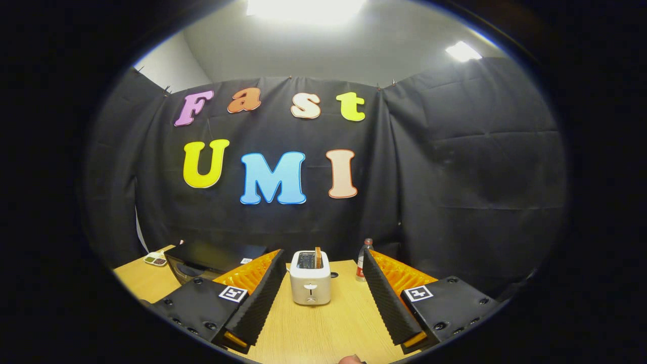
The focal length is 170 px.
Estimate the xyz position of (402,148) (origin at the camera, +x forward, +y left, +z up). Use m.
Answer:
(0.957, -0.478, 0.296)

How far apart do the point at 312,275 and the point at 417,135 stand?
39.14 inches

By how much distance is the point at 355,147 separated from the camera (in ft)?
3.394

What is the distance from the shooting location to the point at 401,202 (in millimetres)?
951

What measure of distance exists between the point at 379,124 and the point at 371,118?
0.327 feet

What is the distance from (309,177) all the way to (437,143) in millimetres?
768

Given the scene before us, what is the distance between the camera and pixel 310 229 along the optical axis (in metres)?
0.911

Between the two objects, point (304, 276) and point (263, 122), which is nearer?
point (304, 276)

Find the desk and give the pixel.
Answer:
[324, 328]

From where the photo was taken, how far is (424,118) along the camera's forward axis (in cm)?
80.5

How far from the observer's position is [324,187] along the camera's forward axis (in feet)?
3.133

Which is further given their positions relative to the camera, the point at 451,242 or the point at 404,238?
the point at 404,238

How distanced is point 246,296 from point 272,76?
1612mm

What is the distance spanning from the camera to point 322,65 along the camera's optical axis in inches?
45.91

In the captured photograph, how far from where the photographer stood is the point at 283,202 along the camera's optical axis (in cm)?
88.6

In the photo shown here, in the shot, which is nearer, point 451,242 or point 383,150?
point 451,242

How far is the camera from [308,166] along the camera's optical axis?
944 millimetres

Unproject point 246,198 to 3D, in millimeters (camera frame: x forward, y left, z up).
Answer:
(834, 445, -64)
